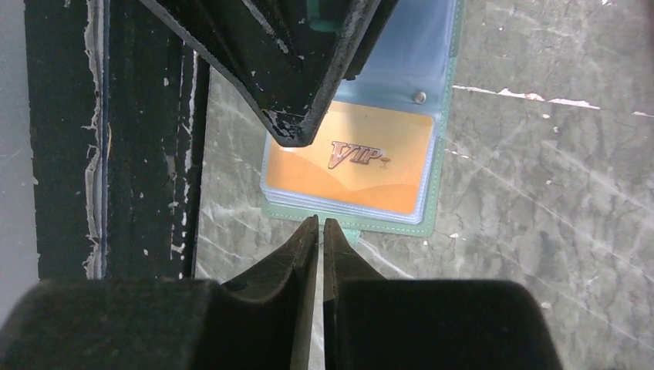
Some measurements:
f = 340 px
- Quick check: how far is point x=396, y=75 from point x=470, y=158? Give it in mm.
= 63
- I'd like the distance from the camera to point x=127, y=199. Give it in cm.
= 22.9
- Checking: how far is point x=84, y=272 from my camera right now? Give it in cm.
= 24.1
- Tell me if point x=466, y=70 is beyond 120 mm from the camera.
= Yes.
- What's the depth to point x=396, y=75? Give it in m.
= 0.179
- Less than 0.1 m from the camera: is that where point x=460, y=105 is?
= No.
